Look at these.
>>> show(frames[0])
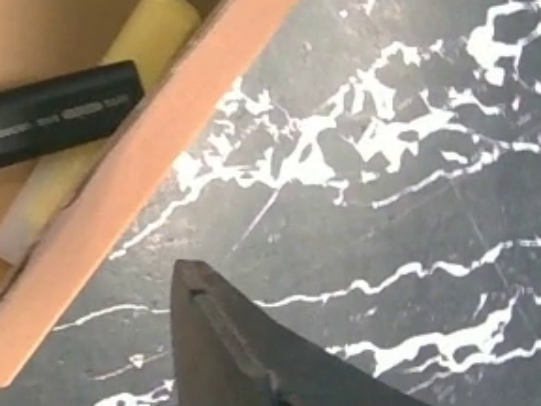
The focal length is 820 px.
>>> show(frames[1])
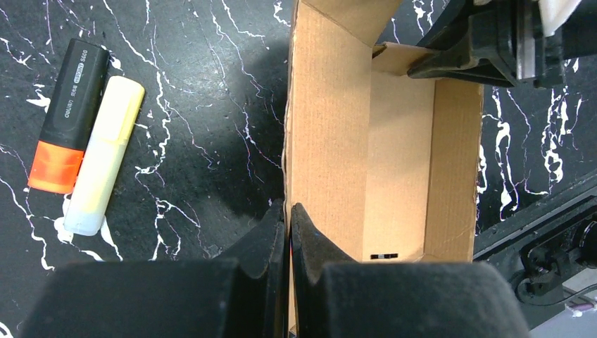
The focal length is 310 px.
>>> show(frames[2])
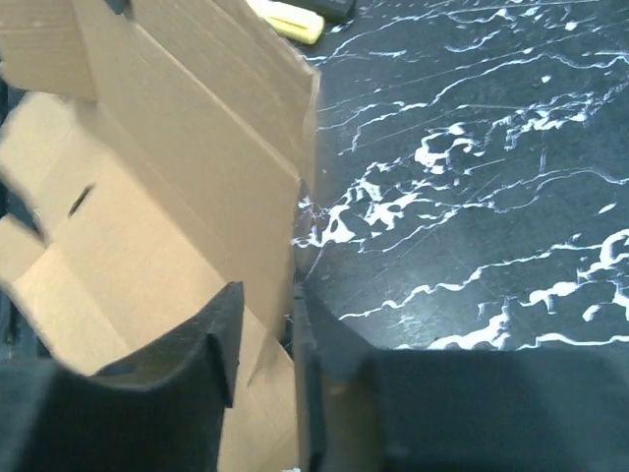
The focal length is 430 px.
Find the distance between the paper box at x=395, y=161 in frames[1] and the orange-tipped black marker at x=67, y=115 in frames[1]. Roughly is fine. 10 inches.
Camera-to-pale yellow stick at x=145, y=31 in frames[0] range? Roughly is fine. 11 inches.
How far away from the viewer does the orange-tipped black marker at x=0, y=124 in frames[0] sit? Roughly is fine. 11 inches.
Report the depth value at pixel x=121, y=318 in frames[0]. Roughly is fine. 13 inches.
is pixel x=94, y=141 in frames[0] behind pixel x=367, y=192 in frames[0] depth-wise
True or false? False.
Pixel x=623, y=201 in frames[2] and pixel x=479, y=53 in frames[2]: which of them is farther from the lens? Pixel x=479, y=53 in frames[2].
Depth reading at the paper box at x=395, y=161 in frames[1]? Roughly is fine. 11 inches.
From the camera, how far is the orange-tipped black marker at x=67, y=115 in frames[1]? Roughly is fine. 8 inches.
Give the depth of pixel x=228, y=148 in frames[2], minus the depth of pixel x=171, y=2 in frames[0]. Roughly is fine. -4 inches.
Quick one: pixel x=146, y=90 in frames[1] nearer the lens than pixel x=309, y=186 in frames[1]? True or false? False.
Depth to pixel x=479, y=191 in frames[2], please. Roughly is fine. 12 inches.
